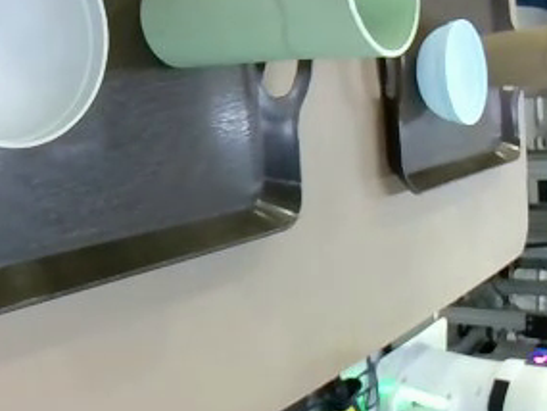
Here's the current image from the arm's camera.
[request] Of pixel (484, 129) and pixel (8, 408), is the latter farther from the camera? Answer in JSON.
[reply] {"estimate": false}
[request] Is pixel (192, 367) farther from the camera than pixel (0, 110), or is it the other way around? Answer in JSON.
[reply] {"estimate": "pixel (192, 367)"}
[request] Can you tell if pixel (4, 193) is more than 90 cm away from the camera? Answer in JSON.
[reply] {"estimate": false}
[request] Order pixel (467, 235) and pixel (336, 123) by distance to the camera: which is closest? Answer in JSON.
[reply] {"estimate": "pixel (336, 123)"}
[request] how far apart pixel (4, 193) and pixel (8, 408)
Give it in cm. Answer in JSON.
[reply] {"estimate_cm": 13.0}
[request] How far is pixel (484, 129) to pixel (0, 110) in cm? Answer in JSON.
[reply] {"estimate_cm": 72.8}
